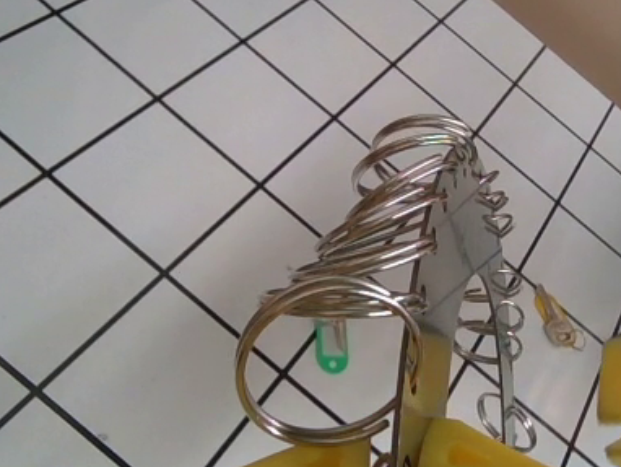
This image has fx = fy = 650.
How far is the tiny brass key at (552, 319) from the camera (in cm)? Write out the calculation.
Physical size ≈ 5.2 cm
Edge pixels: (535, 300), (578, 349)
Size in the image = √((578 - 535)² + (349 - 300)²) = 65 px
Distance from the camera = focal length · physical size / size in the image = 650 · 5.2 / 65 = 52.0 cm
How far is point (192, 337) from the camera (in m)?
0.400
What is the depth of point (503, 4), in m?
0.745
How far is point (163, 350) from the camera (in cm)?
38.9
